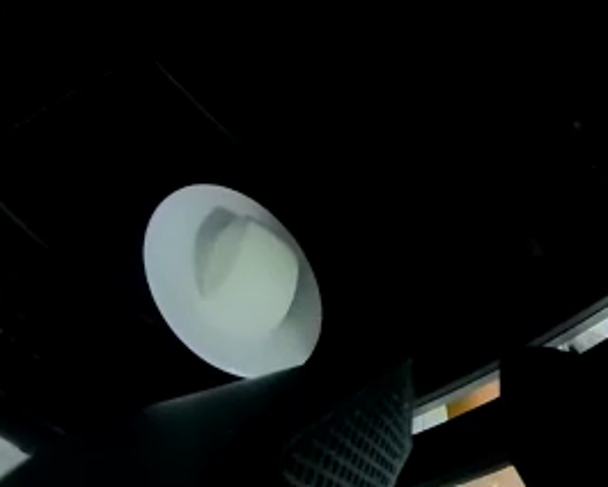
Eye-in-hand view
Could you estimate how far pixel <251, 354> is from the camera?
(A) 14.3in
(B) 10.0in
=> (B)
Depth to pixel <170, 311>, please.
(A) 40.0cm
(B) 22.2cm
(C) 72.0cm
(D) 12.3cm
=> (B)
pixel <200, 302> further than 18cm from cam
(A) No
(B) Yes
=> (B)
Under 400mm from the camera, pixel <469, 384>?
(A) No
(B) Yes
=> (B)
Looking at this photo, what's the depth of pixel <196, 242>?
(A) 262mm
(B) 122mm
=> (A)
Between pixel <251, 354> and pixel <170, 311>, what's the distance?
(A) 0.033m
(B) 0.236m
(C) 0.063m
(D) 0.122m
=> (C)
